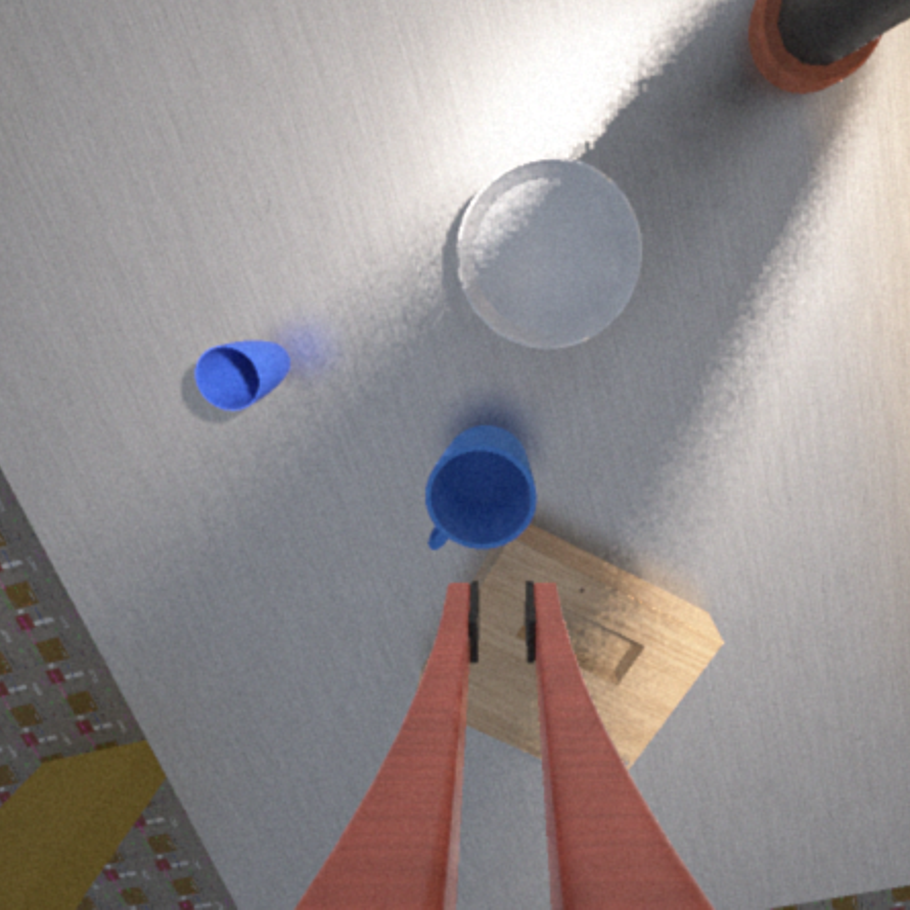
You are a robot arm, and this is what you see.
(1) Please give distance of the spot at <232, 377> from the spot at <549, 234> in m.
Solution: 0.28
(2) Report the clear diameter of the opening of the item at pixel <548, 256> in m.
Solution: 0.13
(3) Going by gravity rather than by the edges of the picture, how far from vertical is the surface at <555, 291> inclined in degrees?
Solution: 90
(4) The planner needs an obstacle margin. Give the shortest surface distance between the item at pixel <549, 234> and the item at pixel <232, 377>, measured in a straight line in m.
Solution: 0.16
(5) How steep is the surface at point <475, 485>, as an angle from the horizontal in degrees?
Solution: 1
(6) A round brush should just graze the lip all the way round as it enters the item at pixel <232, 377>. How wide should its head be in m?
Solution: 0.05
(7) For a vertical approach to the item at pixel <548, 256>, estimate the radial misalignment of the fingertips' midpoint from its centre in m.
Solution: 0.10
